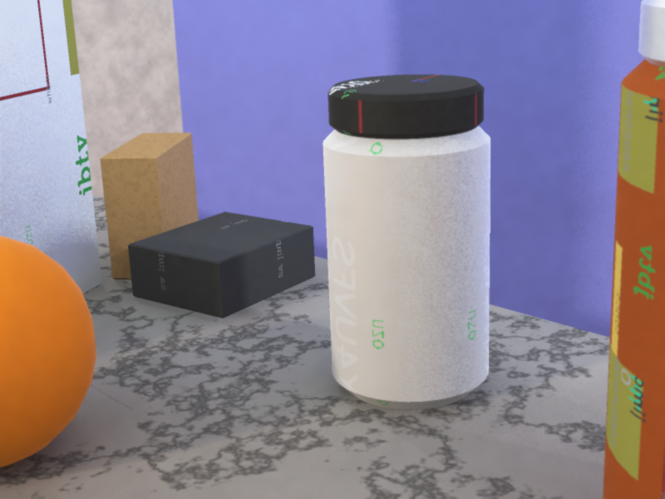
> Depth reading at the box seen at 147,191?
514 millimeters
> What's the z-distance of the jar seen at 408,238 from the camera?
346 millimeters
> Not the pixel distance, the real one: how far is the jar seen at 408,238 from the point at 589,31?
296 millimeters
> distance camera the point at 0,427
310 millimeters
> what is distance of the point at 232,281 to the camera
470 millimeters
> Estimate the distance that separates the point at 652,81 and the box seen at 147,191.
337 millimeters
